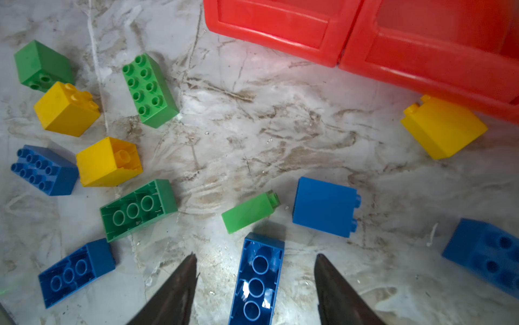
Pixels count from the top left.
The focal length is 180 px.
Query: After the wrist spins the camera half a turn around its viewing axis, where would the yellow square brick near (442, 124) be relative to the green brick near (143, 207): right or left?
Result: left
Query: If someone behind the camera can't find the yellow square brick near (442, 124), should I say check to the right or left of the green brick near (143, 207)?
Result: right
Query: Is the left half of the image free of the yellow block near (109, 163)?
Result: no
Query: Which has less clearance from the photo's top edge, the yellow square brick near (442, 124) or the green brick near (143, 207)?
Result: the yellow square brick
